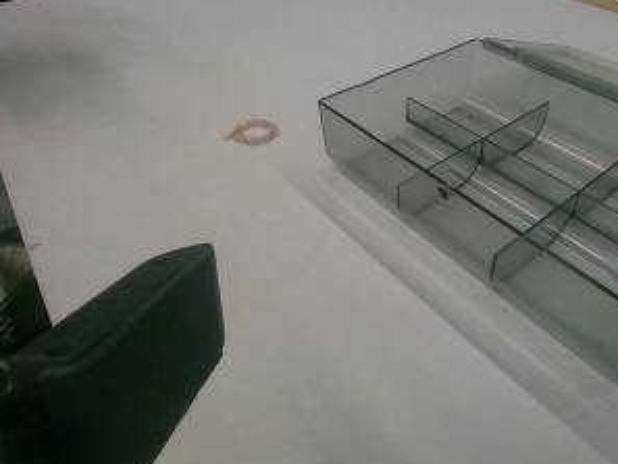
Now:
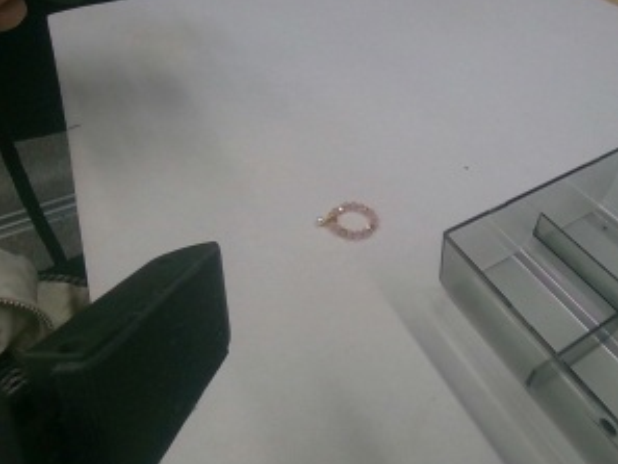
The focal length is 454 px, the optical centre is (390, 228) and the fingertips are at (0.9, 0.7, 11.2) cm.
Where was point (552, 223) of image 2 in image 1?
[421, 105]
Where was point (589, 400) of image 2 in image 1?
[431, 179]
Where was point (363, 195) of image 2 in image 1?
[263, 114]
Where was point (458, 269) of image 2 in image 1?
[336, 127]
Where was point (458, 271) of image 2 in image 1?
[337, 131]
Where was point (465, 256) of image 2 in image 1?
[340, 116]
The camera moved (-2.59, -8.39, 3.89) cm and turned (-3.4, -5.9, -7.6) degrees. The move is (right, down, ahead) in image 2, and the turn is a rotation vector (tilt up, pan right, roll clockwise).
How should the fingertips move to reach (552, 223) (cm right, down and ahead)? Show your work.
Same point in image 1: (421, 105)
Lens distortion: small
Corrected for the turn = (421, 105) rotated by (3.4, 5.9, 7.6) degrees = (488, 82)
Disparity in y = 82 − 223 = -141 px
Pixels from centre = 82 − 228 = -146 px
Depth = (focal length × move down − pixels from centre × move ahead) ÷ disparity = (454 × (-8.39) − (-146) × 3.89) ÷ (-141) = (-3809.06 − (-567.94)) ÷ (-141) = -3241.12 ÷ (-141) = 23.0 cm
Right of the camera = (x − centre x) × depth ÷ focal length = (552 − 390) × 23.0 ÷ 454 = 8.2 cm
Down from the camera = (y − centre y) × depth ÷ focal length = (223 − 228) × 23.0 ÷ 454 = -0.3 cm
Offset = (right, down, depth) − fingertips = (8.2, -0.3, 23.0) − (0.9, 0.7, 11.2) = (7.3, -1.0, 11.8) cm
Between the fingers? no
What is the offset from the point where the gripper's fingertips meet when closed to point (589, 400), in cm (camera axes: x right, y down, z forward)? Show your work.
Same point in image 1: (431, 179)
Lens distortion: small
Corrected for the turn = (431, 179) rotated by (3.4, 5.9, 7.6) degrees = (487, 160)
Disparity in y = 160 − 400 = -240 px
Pixels from centre = 160 − 228 = -68 px
Depth = (focal length × move down − pixels from centre × move ahead) ÷ disparity = (454 × (-8.39) − (-68) × 3.89) ÷ (-240) = (-3809.06 − (-264.52)) ÷ (-240) = -3544.54 ÷ (-240) = 14.8 cm
Right of the camera = (x − centre x) × depth ÷ focal length = (589 − 390) × 14.8 ÷ 454 = 6.5 cm
Down from the camera = (y − centre y) × depth ÷ focal length = (400 − 228) × 14.8 ÷ 454 = 5.6 cm
Offset = (right, down, depth) − fingertips = (6.5, 5.6, 14.8) − (0.9, 0.7, 11.2) = (5.6, 4.9, 3.6) cm
Between the fingers? no
